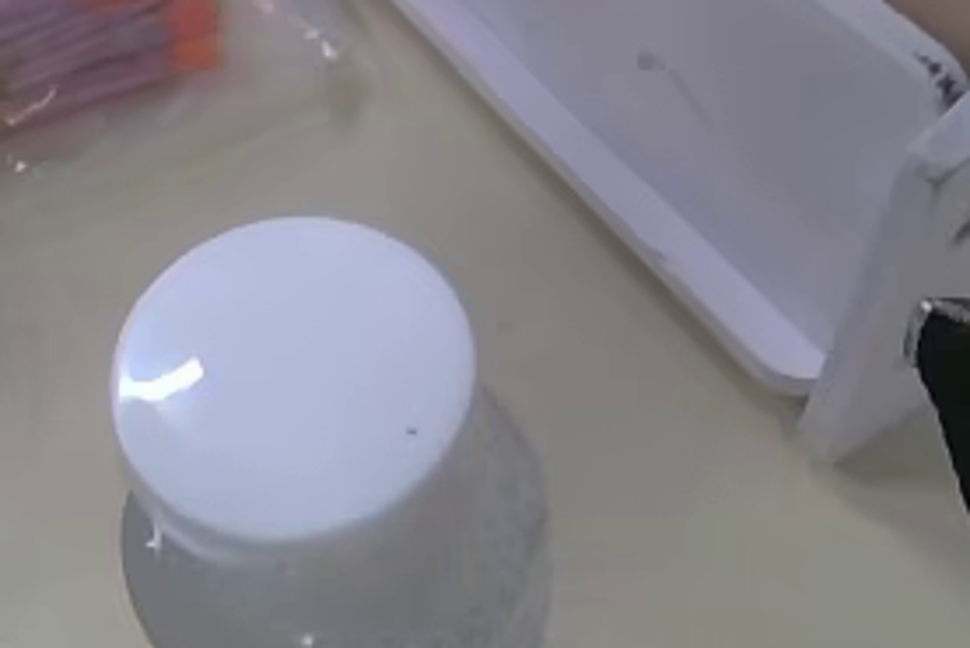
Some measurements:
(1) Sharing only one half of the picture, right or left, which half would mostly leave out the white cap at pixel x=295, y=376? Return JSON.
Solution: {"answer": "right"}
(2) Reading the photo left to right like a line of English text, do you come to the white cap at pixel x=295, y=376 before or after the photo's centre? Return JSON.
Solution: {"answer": "before"}
